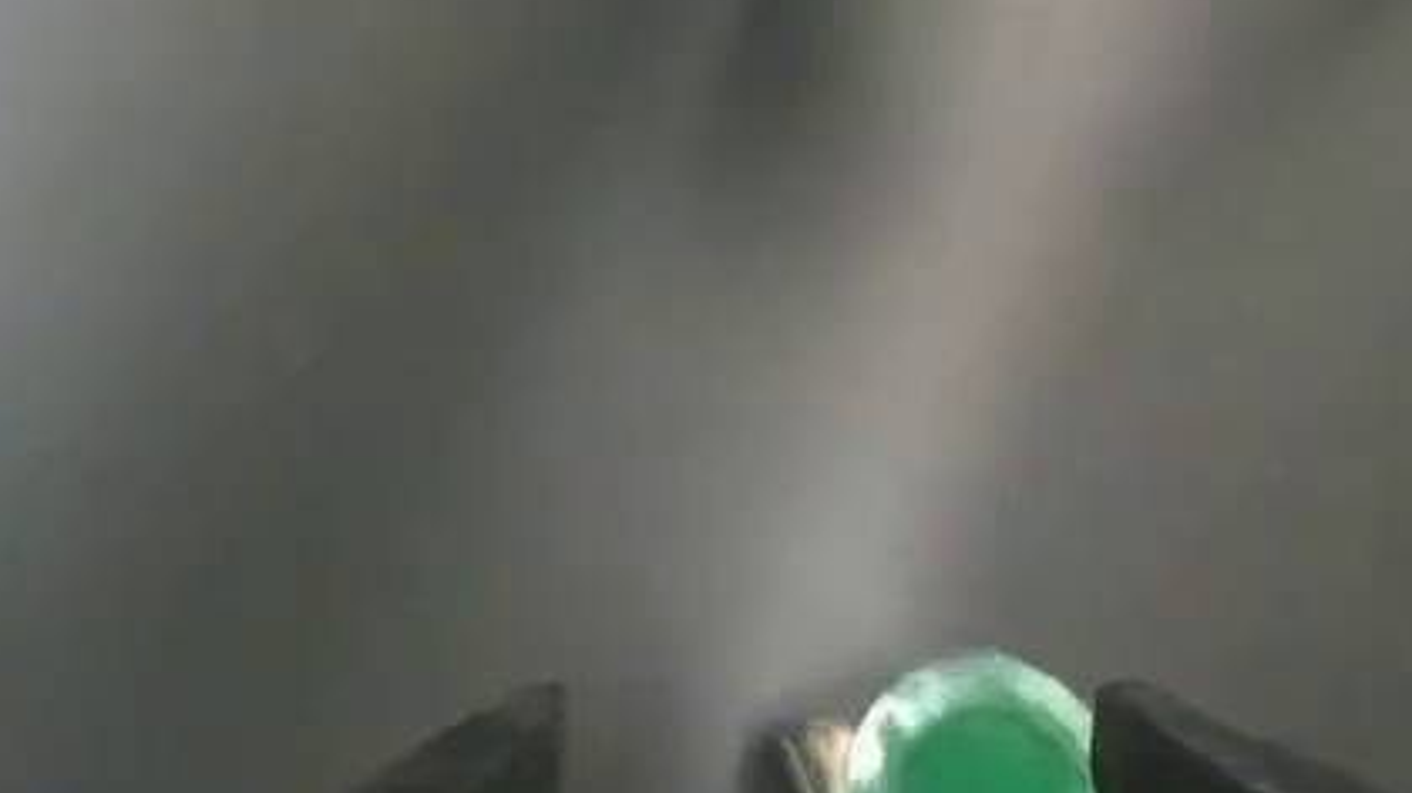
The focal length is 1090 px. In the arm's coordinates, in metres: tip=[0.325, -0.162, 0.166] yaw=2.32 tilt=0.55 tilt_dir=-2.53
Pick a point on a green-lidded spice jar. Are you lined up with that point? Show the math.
Green-lidded spice jar: pixel (946, 781)
Going straight down, the gripper lands at: (721, 741)
Error right in the image ≈ 0.027 m
Error up in the image ≈ -0.008 m
Image right, in the arm's axes = (cos(yaw), sin(yaw)) = (cos(2.32), sin(2.32)) = (-0.681, 0.732)
Image up, in the arm's axes = (-sin(yaw), cos(yaw)) = (-0.732, -0.681)
Move = error right × image right + error up × image up = 0.027 × (-0.681, 0.732) + (-0.008) × (-0.732, -0.681) = (-0.013, 0.025) m
Target = tip + move = (0.325, -0.162) + (-0.013, 0.025) = (0.312, -0.137) m
Distance to move = √((-0.013)² + 0.025²) = 0.028 m
Lined up (within 0.02 m)? 0.028 ≥ 0.02, so no
